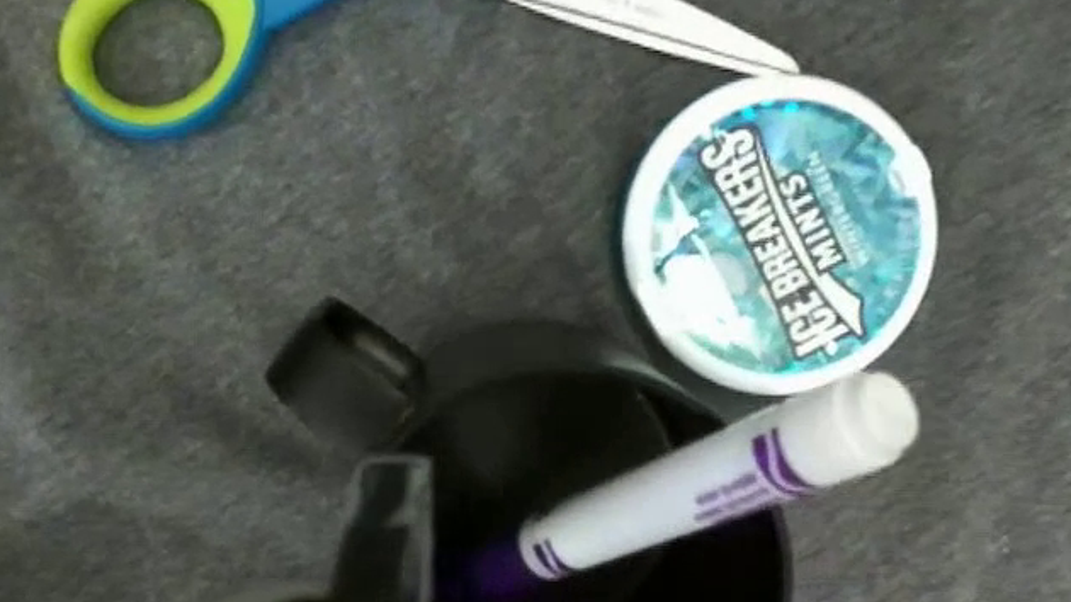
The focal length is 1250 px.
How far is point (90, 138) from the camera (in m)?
0.307
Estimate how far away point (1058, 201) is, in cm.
32.8
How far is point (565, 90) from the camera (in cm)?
31.3
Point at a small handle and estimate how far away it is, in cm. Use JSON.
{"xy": [349, 369], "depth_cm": 23.6}
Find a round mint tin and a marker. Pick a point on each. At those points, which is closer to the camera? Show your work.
Round mint tin: at (777, 237), depth ≈ 30.6 cm
Marker: at (709, 485), depth ≈ 20.5 cm
Comparison: 20.5 < 30.6
Answer: marker
